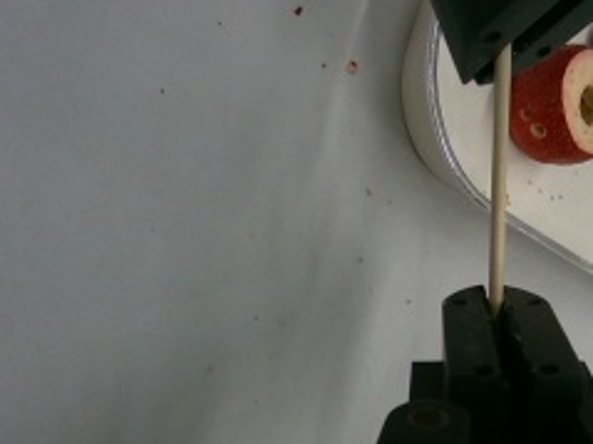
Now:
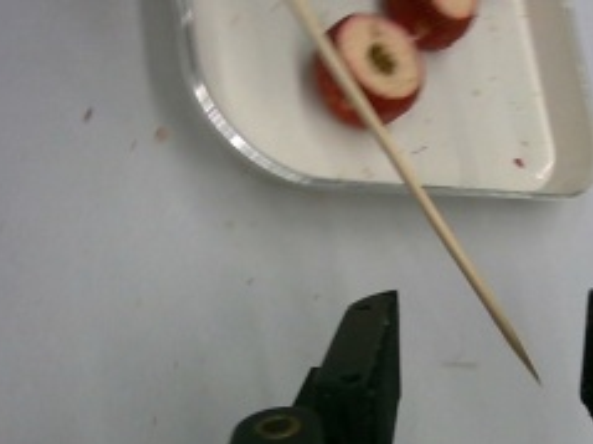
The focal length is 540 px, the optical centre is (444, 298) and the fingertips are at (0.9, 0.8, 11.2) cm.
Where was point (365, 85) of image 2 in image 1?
[568, 124]
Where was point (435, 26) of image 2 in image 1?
out of view
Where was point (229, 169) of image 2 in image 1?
[397, 135]
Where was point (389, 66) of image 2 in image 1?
[592, 115]
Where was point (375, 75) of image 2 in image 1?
[579, 119]
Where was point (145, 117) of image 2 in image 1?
[352, 42]
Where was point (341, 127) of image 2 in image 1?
[510, 145]
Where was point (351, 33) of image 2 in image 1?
[581, 65]
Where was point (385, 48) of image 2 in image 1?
out of view
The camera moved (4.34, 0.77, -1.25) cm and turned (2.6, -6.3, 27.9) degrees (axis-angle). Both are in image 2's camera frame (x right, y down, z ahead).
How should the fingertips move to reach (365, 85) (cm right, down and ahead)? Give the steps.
Match in image 1: (568, 124)
Lens distortion: small
Corrected for the turn = (568, 124) rotated by (-2.6, 6.3, -27.9) degrees = (535, 94)
Shift in x = 535 − 365 = 170 px
Pixels from centre = 535 − 444 = 91 px
Depth = (focal length × move right − pixels from centre × move ahead) ÷ shift = (540 × 4.34 − 91 × (-1.25)) ÷ 170 = (2343.6 − (-113.75)) ÷ 170 = 2457.35 ÷ 170 = 14.5 cm
Right of the camera = (x − centre x) × depth ÷ focal length = (365 − 444) × 14.5 ÷ 540 = -2.1 cm
Down from the camera = (y − centre y) × depth ÷ focal length = (85 − 298) × 14.5 ÷ 540 = -5.7 cm
From the fingertips = (right, down, depth) − fingertips = (-2.1, -5.7, 14.5) − (0.9, 0.8, 11.2) = (-3.0, -6.5, 3.3) cm
If I closed now, would that point be between the fingertips? no
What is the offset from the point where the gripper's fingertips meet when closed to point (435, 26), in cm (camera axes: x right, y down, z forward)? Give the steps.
Match in image 1: out of view, so can't triangulate
Depth by eye ≈ 17.2 cm
Right of the camera = (x − centre x) × depth ÷ focal length = (435 − 444) × 17.2 ÷ 540 = -0.3 cm
Down from the camera = (y − centre y) × depth ÷ focal length = (26 − 298) × 17.2 ÷ 540 = -8.7 cm
From the fingertips = (right, down, depth) − fingertips = (-0.3, -8.7, 17.2) − (0.9, 0.8, 11.2) = (-1.2, -9.5, 6.0) cm
If I closed now, would that point be between the fingertips? no
